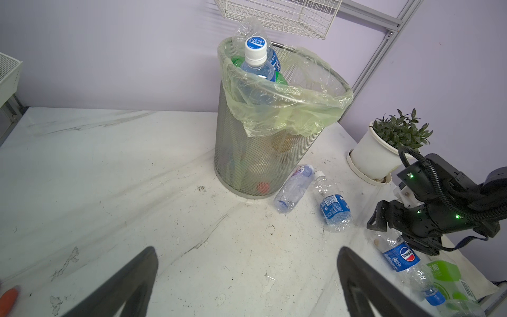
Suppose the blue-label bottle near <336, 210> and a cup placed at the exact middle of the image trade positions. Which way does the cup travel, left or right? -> Right.
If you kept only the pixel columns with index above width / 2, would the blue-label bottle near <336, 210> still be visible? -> Yes.
